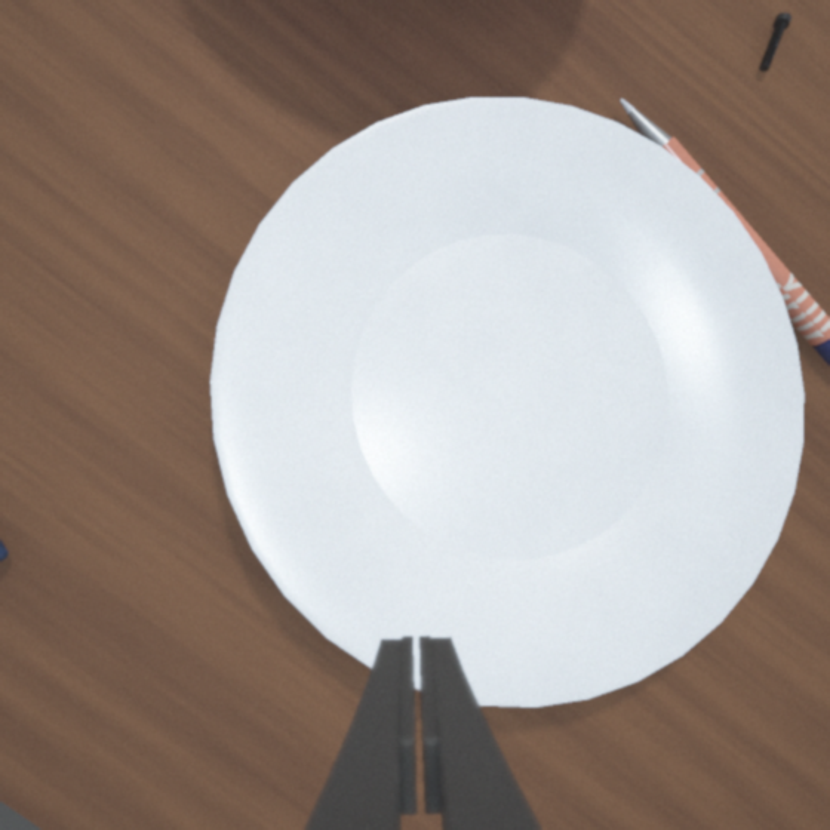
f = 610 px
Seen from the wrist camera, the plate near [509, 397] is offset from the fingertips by 3.5 centimetres right.
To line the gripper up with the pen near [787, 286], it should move 14.3 centimetres right and 8.1 centimetres up.
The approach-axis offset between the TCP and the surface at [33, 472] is 9.7 centimetres.
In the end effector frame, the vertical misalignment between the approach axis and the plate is 4.0 centimetres up.
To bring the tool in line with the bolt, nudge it right.
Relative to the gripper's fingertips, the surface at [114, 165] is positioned 10.2 centimetres left, 12.0 centimetres up and 11.6 centimetres forward.
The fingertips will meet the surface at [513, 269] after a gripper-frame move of 3.7 centimetres right, 8.7 centimetres up and 12.6 centimetres forward.
